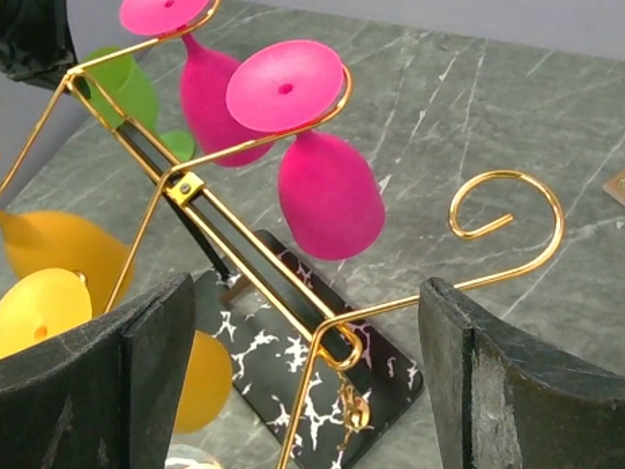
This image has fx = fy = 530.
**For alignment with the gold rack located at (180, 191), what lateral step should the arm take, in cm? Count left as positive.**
+8.7

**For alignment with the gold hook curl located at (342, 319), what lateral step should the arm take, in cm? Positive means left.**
-1.0

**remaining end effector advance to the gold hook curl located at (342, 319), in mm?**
46

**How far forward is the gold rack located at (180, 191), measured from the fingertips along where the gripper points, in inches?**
5.4

